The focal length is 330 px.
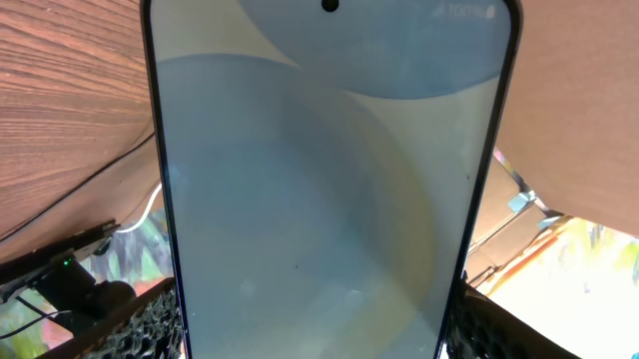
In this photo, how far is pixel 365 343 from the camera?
0.089m

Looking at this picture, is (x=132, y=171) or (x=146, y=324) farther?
(x=132, y=171)

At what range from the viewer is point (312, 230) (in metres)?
0.079

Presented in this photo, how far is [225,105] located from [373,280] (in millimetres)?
55

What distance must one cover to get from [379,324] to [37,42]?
27.5cm

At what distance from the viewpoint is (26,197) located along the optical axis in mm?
350

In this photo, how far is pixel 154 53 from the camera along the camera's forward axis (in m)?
0.067

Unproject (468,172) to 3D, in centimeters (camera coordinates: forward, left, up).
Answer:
(7.2, -3.3, 0.2)

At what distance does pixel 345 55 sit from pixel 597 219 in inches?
36.63

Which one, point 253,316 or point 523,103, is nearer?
point 253,316

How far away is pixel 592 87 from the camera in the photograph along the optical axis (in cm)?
44.2

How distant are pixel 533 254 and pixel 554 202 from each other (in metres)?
0.219

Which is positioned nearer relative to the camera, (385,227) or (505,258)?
(385,227)

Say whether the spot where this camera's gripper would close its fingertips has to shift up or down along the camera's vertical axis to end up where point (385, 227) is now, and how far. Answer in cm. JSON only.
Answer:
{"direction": "up", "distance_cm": 2.2}

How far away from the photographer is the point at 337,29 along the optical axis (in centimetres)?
6.4

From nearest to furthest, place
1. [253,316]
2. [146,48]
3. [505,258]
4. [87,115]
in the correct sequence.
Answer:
1. [146,48]
2. [253,316]
3. [87,115]
4. [505,258]

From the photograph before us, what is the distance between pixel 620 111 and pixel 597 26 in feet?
0.454

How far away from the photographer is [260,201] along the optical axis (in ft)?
0.253

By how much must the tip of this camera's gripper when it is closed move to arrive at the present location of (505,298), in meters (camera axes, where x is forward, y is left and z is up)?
(0.939, -0.595, -0.347)

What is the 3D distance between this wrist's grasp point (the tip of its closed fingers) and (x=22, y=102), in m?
0.286

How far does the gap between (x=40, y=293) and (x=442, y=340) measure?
0.625 m

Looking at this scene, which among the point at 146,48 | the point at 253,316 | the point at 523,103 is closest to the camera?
the point at 146,48

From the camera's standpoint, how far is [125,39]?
0.894 ft

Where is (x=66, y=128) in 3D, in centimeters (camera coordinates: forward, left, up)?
(30.7, 24.3, 5.0)

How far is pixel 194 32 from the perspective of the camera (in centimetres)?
6.5

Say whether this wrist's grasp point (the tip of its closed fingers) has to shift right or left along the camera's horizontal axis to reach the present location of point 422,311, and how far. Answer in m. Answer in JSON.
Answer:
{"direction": "right", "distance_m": 0.028}

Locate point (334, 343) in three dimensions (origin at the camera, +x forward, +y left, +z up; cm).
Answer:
(9.0, -0.4, -4.5)
